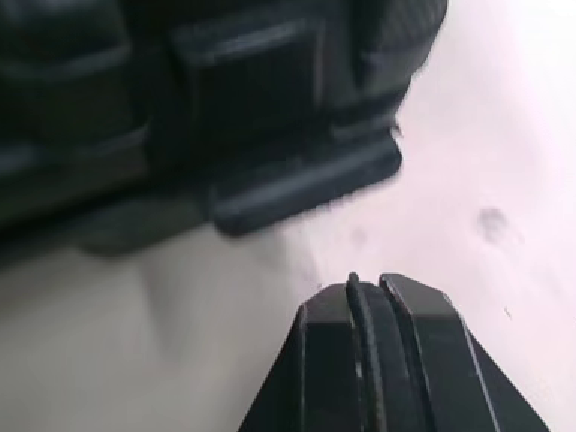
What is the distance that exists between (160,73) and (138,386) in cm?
6.5

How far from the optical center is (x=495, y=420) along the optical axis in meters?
0.061

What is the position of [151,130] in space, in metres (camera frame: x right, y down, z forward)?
(-0.015, -0.010, 0.068)

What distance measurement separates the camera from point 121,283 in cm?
11.6

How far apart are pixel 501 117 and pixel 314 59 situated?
92 millimetres

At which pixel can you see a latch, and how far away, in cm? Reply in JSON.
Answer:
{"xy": [282, 136], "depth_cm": 7.8}

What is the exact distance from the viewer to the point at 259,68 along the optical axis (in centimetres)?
6.6

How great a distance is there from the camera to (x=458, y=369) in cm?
6.5

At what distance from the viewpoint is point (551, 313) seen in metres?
0.124

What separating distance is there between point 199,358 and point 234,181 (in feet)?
0.151

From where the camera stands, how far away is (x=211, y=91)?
0.217 ft

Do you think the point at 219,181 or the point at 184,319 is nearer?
the point at 219,181

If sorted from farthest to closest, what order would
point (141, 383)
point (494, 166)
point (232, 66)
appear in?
point (494, 166)
point (141, 383)
point (232, 66)

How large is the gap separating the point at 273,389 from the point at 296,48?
39 mm

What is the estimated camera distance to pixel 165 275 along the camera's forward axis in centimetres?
11.8

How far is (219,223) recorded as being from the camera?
84 millimetres

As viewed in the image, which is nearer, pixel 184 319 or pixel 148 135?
pixel 148 135

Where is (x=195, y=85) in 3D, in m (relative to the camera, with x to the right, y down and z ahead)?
(-0.010, -0.014, 0.065)
